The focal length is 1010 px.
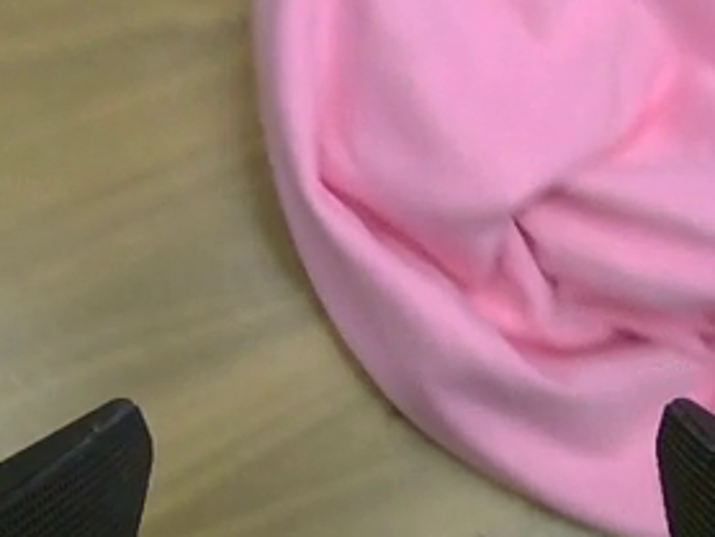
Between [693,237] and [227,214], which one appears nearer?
[693,237]

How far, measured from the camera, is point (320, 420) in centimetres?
30.5

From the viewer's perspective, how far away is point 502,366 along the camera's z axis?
0.943 ft

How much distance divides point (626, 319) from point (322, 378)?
0.315ft

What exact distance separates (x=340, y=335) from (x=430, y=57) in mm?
88

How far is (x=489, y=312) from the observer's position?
0.307 m

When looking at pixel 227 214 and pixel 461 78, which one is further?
pixel 227 214

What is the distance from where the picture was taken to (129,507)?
143mm

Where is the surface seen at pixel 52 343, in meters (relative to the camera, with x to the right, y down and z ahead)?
(-0.086, 0.021, 0.293)

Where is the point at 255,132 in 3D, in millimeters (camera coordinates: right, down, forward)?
(-31, -42, 317)

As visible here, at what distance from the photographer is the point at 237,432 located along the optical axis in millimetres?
299

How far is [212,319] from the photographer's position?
304mm

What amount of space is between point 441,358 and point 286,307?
0.052 m

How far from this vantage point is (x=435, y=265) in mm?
300

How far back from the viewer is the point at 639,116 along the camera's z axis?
30.0 cm

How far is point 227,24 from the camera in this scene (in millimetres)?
321

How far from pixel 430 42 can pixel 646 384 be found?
0.408 ft

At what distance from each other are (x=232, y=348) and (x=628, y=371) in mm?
121

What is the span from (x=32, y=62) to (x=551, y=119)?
0.153 meters

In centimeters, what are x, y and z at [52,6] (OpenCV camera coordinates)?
(-9.0, -7.8, 31.0)
